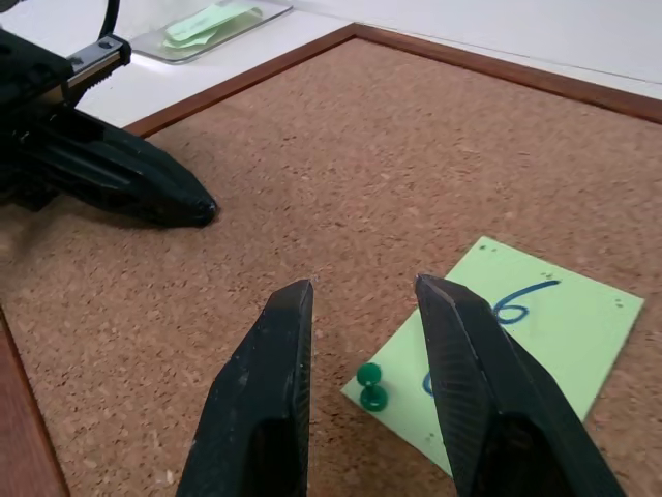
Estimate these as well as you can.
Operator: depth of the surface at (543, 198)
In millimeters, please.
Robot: 160
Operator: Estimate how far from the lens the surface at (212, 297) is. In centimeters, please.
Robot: 14.4
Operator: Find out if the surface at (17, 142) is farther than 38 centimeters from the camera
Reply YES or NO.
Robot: NO
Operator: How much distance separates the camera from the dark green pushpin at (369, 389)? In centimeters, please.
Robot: 11.2
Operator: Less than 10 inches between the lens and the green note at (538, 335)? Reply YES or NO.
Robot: YES
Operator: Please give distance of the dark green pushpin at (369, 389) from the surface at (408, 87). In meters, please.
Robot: 0.184
